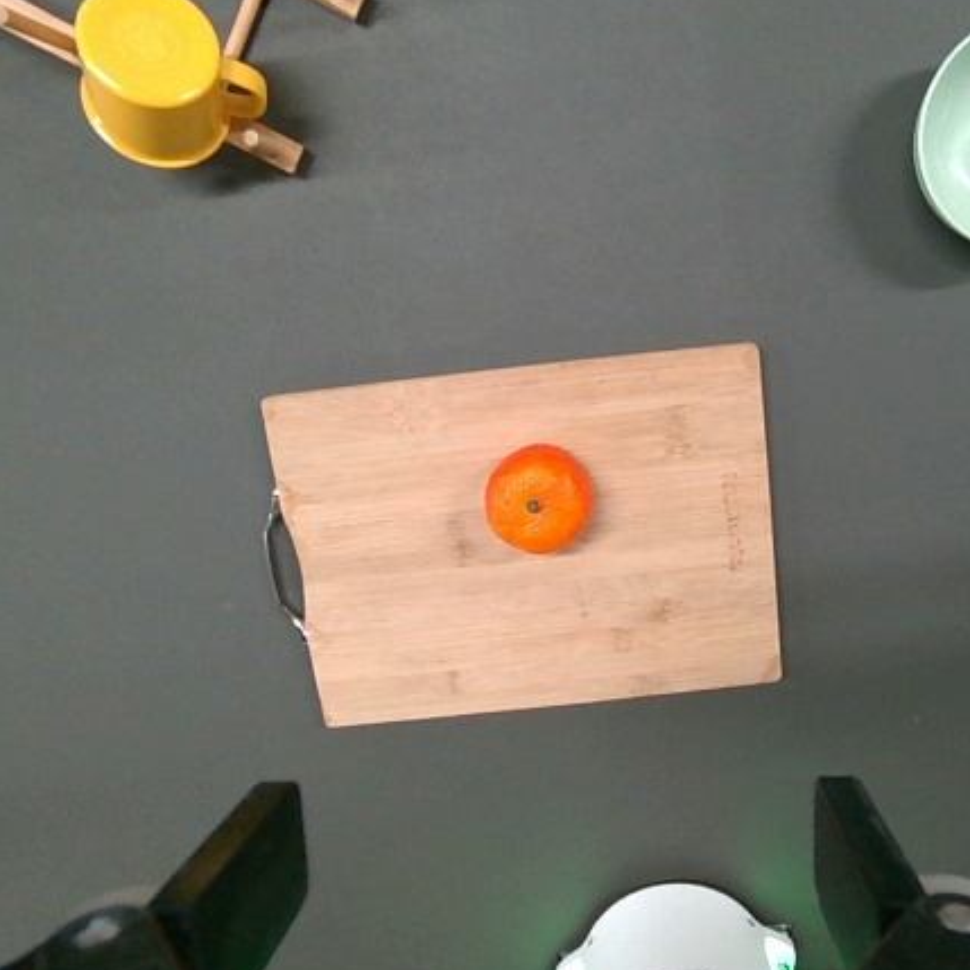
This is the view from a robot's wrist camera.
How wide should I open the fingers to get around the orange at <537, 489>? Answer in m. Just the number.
0.066
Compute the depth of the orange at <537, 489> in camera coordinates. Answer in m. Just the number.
0.538
